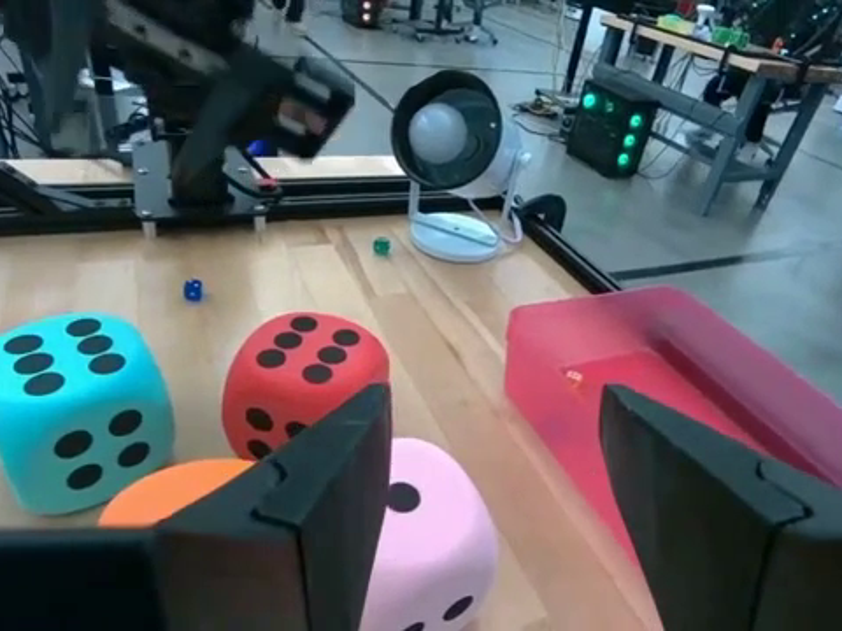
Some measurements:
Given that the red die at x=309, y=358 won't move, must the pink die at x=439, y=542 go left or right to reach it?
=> left
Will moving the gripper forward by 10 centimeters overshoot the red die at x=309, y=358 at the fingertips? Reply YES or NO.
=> NO
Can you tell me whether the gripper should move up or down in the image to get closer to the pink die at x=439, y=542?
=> down
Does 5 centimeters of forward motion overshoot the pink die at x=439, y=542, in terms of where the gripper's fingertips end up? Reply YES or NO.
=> NO
